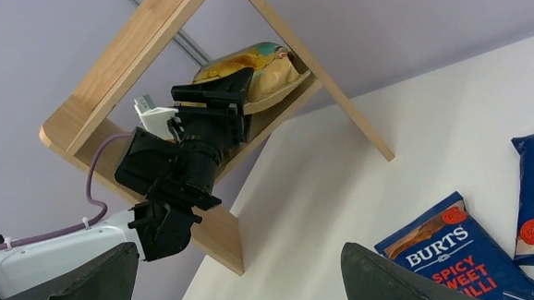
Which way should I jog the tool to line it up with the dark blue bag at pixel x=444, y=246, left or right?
right
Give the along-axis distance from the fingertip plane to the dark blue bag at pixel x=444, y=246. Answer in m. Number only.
0.170
